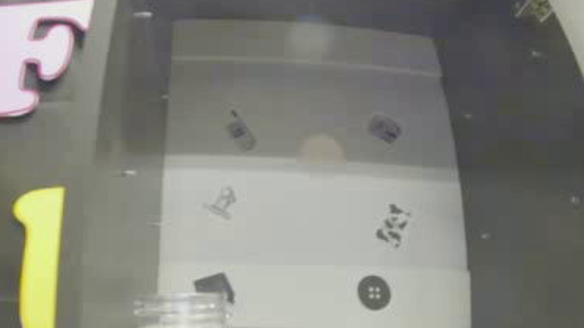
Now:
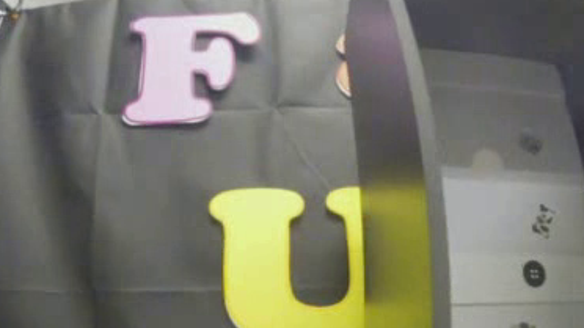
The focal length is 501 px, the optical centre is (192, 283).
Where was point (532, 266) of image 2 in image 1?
[373, 282]
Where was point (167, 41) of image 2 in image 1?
[5, 31]
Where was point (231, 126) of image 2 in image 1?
[54, 119]
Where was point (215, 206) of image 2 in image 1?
[20, 207]
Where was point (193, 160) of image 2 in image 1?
[10, 157]
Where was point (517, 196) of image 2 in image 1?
[359, 195]
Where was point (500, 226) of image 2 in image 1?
[331, 231]
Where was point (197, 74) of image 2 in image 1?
[28, 64]
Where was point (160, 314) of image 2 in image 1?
out of view
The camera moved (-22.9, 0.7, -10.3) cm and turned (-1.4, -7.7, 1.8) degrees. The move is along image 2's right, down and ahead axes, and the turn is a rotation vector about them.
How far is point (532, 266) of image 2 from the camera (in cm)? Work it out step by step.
In image 1: (373, 282)
Lens distortion: too large to triangulate
Depth ~ 63.2 cm
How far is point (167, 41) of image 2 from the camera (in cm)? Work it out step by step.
In image 1: (5, 31)
Lens distortion: too large to triangulate
Depth ~ 102.3 cm
